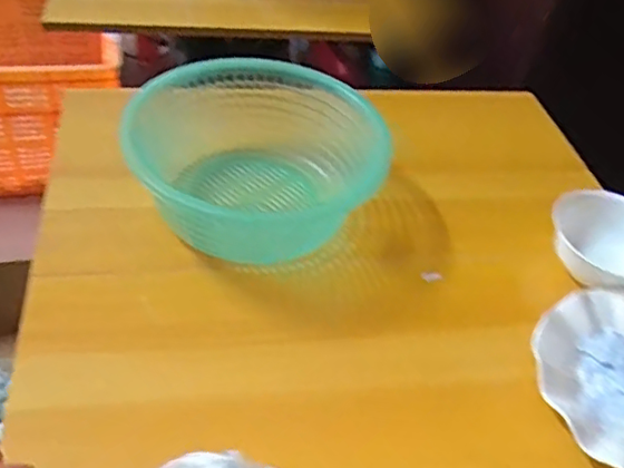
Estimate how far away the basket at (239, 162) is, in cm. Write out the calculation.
Edges: (121, 153), (393, 153)
Physical span ≈ 26.6 cm
Apparent span = 393 - 121 = 272 px
Focal length ≈ 640 px
Distance from the camera = focal length * physical span / apparent span = 640 * 26.6 / 272 = 62.6 cm
